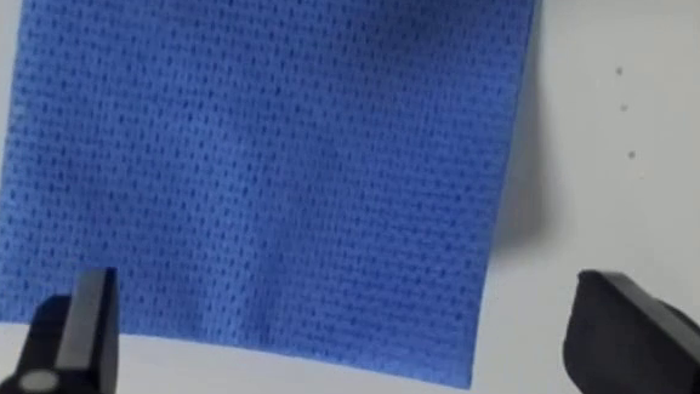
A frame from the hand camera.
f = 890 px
Input: need distance the surface at (533, 9) to the surface at (419, 133)
Measure in mm.
Output: 45
Input: What is the direct line distance between the surface at (582, 149) and the surface at (317, 220), in mm?
Output: 81
Input: I want to know how far the surface at (317, 220) is from the camera. Measure in mm.
Output: 244
